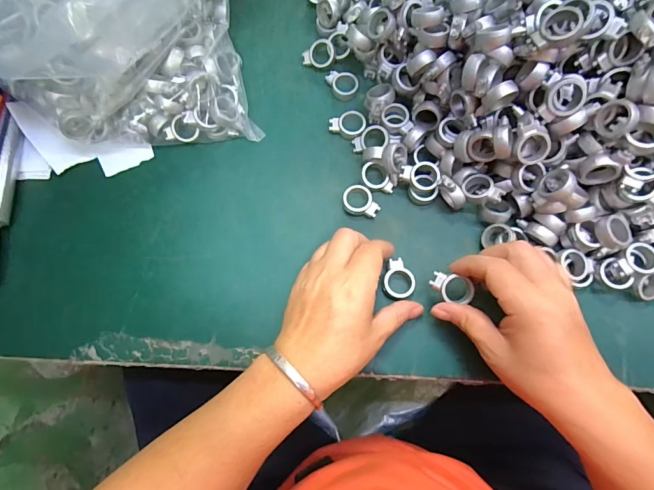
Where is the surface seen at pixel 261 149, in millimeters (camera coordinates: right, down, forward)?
(-62, -90, 359)

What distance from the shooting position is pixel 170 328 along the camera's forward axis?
0.314 meters

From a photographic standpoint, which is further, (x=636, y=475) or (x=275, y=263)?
(x=275, y=263)

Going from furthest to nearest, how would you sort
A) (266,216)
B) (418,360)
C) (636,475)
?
(266,216)
(418,360)
(636,475)

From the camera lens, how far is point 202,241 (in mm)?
334

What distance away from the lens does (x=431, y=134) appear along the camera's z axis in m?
0.342

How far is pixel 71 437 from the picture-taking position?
99.0cm

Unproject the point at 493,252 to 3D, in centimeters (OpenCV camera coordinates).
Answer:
(12.1, 0.6, 27.6)

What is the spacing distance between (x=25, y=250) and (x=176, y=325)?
0.156 metres

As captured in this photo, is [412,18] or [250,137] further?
[250,137]

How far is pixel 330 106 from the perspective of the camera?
0.370 metres

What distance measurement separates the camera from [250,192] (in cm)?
34.5

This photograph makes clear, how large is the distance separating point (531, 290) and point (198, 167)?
0.293 meters

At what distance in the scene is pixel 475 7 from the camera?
30.5 cm

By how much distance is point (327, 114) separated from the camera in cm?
36.8

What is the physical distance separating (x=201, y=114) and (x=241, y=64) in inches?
3.33

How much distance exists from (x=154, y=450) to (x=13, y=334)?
0.177 m

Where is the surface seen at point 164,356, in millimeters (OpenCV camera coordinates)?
(-132, 91, 307)

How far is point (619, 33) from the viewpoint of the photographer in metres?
0.270

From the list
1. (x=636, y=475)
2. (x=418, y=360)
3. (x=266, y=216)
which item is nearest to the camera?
(x=636, y=475)

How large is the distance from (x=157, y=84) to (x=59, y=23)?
0.078m

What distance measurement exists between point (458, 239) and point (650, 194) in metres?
0.144

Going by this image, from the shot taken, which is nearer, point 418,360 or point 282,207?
point 418,360
